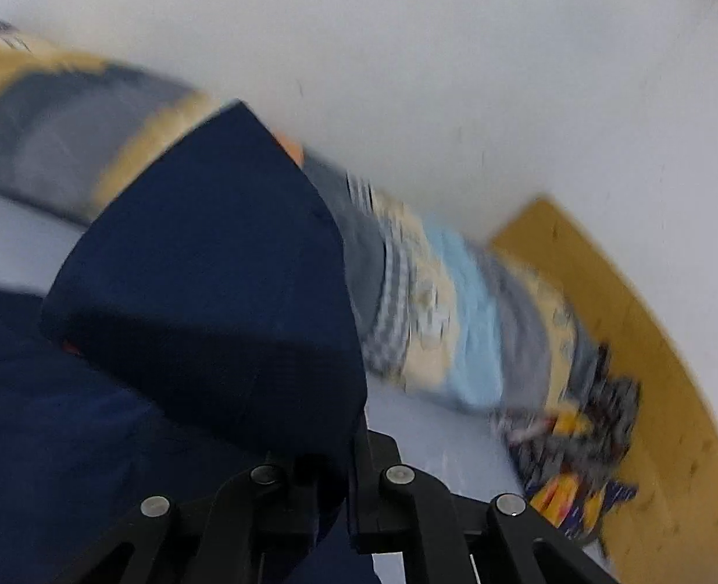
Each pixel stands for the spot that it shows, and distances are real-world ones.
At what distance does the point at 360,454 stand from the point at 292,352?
3.5cm

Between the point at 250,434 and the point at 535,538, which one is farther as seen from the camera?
the point at 250,434

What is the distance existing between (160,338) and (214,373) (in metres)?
0.014

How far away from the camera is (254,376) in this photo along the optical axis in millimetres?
73

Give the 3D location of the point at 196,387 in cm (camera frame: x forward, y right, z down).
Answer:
(6.8, -3.4, 2.0)

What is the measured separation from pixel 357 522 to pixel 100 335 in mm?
67

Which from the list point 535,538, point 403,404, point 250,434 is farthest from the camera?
point 403,404

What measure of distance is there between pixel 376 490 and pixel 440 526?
0.020 metres

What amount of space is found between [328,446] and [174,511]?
0.042 m

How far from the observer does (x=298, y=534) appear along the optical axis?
6.2cm

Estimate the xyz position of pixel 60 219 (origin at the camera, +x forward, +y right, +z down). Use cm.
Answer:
(28.8, -32.9, -9.0)

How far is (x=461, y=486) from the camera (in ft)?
1.317

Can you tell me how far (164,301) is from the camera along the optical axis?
6.6cm

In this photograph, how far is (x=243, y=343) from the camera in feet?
0.235

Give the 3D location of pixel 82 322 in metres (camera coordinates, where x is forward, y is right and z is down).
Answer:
(0.056, -0.056, 0.005)

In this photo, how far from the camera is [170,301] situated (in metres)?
0.066

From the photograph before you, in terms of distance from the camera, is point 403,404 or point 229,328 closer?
point 229,328

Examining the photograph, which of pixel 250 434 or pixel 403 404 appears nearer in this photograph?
pixel 250 434

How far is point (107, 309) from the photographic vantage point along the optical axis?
0.191 ft

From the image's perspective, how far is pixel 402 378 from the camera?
0.474 m

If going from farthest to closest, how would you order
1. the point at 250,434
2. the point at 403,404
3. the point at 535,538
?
the point at 403,404, the point at 250,434, the point at 535,538

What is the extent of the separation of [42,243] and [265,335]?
35.8 cm

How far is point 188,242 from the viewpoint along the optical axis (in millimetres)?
75
